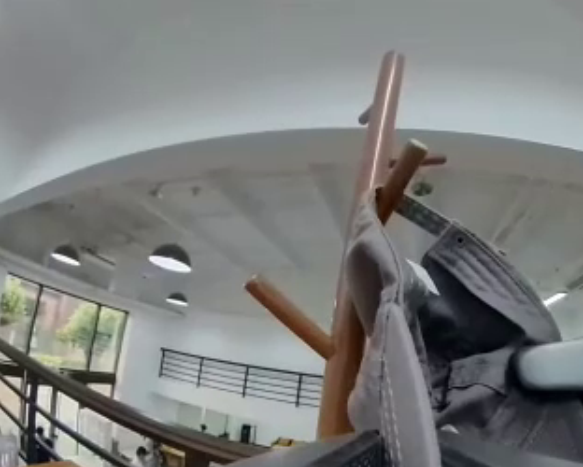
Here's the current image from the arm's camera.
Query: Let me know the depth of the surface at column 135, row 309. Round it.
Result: Approximately 610 cm.
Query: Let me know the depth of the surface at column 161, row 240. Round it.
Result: Approximately 501 cm.
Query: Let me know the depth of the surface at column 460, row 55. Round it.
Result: Approximately 107 cm.
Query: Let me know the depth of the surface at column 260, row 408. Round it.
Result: Approximately 594 cm.
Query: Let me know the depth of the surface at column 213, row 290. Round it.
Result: Approximately 657 cm.
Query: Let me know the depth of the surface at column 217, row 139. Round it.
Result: Approximately 133 cm.
